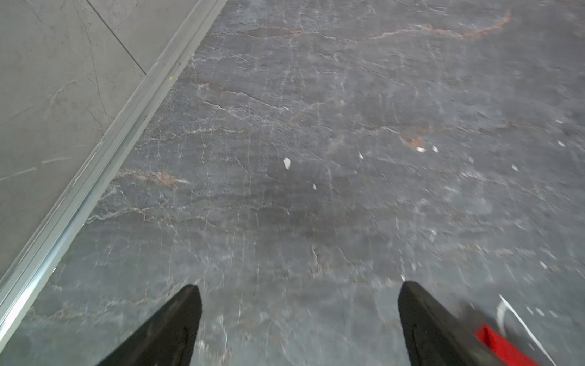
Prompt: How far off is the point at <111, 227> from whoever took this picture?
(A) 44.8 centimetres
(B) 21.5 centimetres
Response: (B)

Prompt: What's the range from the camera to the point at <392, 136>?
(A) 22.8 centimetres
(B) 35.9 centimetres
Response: (A)

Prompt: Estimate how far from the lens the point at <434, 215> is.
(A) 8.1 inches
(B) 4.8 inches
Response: (A)

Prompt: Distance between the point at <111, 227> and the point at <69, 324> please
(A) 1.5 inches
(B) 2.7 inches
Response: (B)

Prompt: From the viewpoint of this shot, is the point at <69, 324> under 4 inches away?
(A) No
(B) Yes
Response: (A)

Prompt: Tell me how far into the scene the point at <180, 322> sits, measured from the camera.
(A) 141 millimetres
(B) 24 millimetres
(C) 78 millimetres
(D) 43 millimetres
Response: (C)

